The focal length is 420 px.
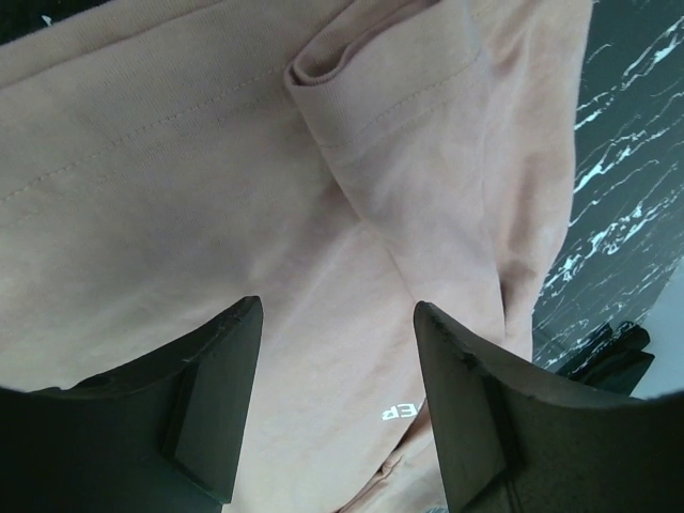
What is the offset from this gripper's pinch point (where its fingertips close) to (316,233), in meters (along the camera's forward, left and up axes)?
(0.015, 0.009, 0.030)

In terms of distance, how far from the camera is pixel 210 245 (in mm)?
140

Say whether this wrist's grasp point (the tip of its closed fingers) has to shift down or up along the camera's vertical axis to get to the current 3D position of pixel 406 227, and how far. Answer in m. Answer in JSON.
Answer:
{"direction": "up", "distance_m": 0.032}

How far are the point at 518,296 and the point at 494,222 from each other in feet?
0.188

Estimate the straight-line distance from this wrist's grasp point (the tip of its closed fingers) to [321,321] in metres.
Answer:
0.050

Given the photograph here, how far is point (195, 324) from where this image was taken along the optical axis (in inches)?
6.14

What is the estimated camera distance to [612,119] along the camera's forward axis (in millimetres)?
239

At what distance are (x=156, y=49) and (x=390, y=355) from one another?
0.199 m

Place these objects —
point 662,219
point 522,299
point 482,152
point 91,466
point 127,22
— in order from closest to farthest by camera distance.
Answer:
1. point 91,466
2. point 127,22
3. point 482,152
4. point 522,299
5. point 662,219

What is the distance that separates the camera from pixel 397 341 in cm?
24.4

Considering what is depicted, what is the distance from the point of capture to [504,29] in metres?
0.142

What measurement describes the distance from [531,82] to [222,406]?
0.163 metres

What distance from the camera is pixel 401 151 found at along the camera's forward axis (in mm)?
132

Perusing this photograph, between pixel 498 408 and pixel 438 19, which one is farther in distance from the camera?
pixel 438 19

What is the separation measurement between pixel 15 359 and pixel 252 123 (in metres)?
0.100

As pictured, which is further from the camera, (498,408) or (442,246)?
(442,246)

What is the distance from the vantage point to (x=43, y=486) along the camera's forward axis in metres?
0.048

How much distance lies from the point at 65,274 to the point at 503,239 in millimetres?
203

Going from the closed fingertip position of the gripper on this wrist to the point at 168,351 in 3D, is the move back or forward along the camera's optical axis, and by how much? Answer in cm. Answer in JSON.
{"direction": "back", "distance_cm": 5.3}

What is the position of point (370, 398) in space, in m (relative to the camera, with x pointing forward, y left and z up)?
(0.270, -0.017, -0.089)

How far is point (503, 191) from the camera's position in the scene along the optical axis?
0.204 m

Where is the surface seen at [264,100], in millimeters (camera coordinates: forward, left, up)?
(122, 23, 47)

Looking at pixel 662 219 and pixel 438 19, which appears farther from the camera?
pixel 662 219

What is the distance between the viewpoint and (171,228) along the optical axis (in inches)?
5.06

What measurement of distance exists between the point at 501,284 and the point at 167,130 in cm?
20.5

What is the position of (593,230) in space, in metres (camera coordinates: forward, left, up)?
(0.325, -0.196, 0.024)

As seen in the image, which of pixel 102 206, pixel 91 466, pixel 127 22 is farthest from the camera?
pixel 102 206
